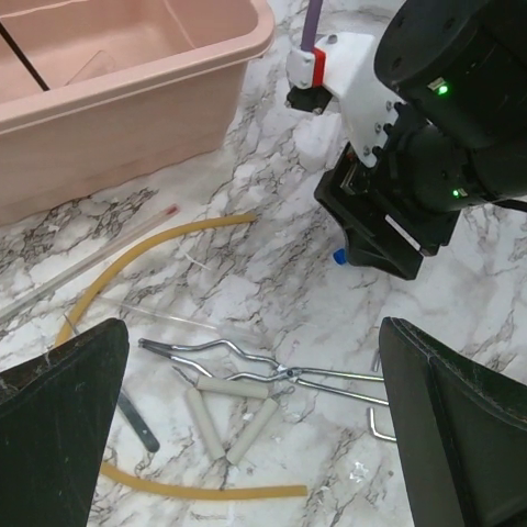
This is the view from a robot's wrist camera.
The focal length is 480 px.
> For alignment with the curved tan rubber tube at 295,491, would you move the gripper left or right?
That's right.
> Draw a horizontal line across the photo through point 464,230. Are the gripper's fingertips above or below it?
In the photo, the gripper's fingertips are below point 464,230.
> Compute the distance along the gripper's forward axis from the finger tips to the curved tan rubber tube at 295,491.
About 1.8 cm.
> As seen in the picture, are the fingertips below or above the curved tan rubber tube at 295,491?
In the picture, the fingertips are above the curved tan rubber tube at 295,491.
